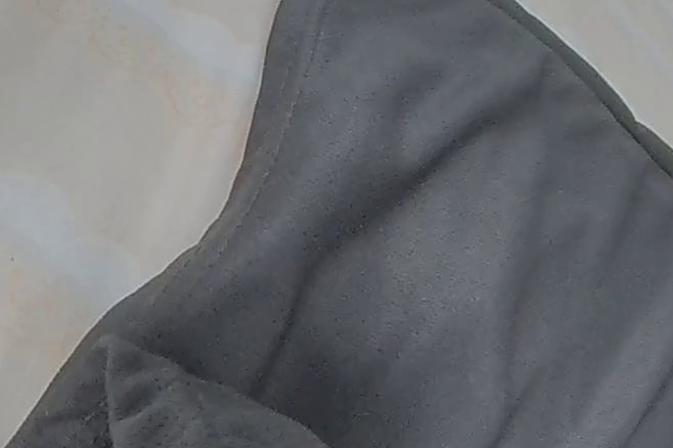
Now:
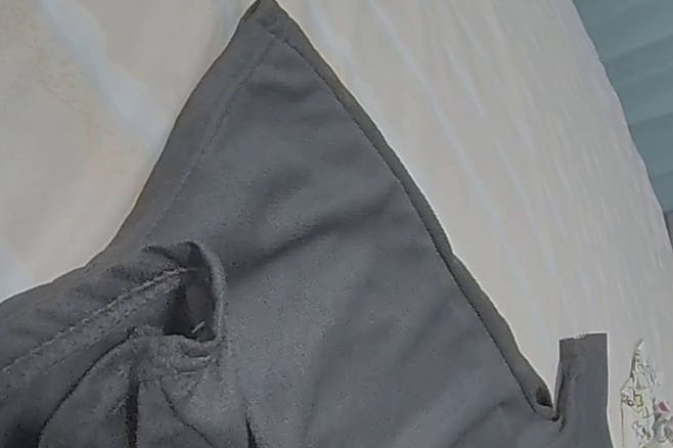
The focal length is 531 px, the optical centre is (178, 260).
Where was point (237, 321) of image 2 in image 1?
[399, 262]
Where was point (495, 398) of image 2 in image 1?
out of view
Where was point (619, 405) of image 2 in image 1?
out of view
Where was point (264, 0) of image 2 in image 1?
out of view
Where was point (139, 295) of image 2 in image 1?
[272, 258]
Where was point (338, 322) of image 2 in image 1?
[520, 234]
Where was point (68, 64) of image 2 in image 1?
[125, 27]
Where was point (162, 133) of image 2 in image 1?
[254, 68]
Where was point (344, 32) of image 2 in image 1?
out of view
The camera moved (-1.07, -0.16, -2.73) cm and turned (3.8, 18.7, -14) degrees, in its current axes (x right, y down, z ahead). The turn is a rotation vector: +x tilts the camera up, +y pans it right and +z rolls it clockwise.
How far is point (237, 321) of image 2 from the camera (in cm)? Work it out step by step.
Same point in image 1: (399, 262)
Lens distortion: too large to triangulate
Estimated depth ≈ 18.8 cm
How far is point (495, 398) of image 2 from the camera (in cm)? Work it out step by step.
Same point in image 1: out of view, so can't triangulate
Estimated depth ≈ 29.8 cm
